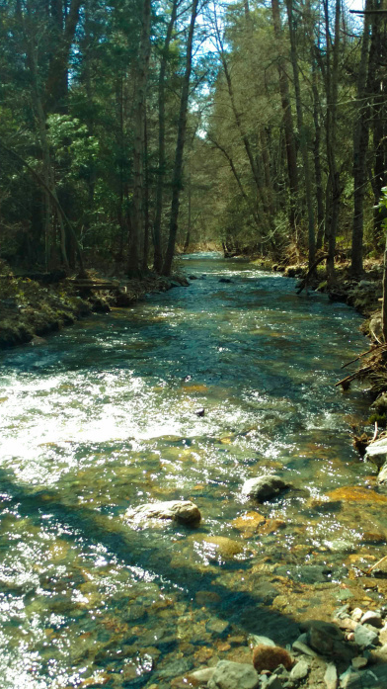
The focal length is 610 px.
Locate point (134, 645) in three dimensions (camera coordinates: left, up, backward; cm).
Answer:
(31, -157, -312)

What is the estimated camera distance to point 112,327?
44.9ft

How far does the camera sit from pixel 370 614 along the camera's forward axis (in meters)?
3.21

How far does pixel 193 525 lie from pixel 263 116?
25.9 metres

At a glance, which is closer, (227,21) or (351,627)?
(351,627)

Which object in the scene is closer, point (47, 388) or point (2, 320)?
point (47, 388)

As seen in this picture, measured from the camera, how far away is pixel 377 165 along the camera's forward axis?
2247 cm

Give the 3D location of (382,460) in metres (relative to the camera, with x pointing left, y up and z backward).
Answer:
(-1.70, -1.04, -5.38)

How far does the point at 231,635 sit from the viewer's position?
3.21 meters

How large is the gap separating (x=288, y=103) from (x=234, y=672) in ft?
82.9

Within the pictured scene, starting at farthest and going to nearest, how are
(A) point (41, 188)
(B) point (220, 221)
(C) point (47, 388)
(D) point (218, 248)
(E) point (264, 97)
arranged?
(D) point (218, 248)
(B) point (220, 221)
(E) point (264, 97)
(A) point (41, 188)
(C) point (47, 388)

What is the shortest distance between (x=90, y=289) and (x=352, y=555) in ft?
45.2

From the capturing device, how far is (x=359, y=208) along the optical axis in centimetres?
1703

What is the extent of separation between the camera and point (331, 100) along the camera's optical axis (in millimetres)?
18092

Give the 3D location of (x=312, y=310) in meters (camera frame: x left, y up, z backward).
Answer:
(-2.89, 0.80, -14.87)

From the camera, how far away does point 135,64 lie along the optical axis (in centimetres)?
2371

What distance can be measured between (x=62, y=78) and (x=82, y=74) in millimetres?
1501

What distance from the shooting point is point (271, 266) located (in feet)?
97.3

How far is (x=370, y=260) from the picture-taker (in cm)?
2190

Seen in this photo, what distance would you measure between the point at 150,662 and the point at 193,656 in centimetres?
22

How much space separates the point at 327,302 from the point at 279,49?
993 centimetres

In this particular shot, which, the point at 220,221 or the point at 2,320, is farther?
the point at 220,221

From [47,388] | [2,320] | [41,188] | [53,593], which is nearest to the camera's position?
[53,593]
